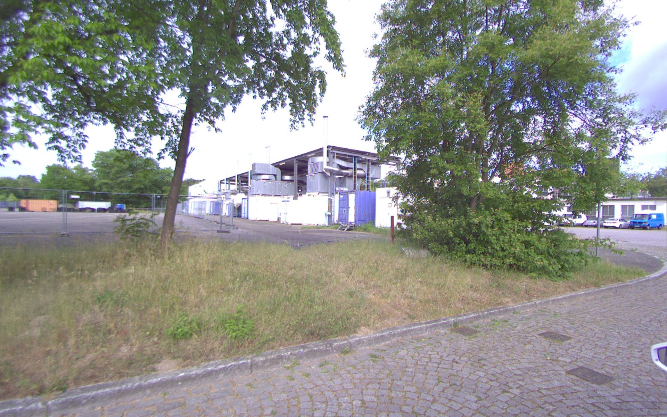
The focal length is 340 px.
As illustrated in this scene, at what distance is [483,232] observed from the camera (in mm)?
7060

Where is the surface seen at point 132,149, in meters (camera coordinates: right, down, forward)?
(-4.61, -1.34, 7.75)

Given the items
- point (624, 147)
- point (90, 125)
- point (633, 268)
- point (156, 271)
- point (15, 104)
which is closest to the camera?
point (15, 104)

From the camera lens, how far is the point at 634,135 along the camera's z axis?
18.7 ft

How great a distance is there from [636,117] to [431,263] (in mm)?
4518

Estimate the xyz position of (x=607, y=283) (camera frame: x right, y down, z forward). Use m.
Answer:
(5.87, 1.50, 7.39)

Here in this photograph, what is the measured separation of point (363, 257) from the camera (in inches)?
312

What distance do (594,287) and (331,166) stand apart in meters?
24.6

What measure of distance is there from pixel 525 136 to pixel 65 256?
10853mm

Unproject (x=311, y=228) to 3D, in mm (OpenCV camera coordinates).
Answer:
(-1829, 1234, 25075)

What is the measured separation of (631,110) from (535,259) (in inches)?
120

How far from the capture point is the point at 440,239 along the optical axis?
8.19 metres

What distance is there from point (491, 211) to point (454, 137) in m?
3.01

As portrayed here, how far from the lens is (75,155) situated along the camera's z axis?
768cm

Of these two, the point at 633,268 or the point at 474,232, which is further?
the point at 633,268

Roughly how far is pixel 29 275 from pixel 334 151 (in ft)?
89.1

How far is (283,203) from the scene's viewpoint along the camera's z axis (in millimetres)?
33748

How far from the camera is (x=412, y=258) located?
8168 millimetres

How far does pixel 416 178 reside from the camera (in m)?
10.8

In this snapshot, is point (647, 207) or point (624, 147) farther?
point (647, 207)

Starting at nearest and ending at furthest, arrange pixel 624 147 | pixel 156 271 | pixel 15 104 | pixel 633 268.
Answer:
pixel 15 104 → pixel 156 271 → pixel 624 147 → pixel 633 268

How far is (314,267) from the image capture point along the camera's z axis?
6.90m

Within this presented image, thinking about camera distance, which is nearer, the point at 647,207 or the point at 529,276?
the point at 529,276
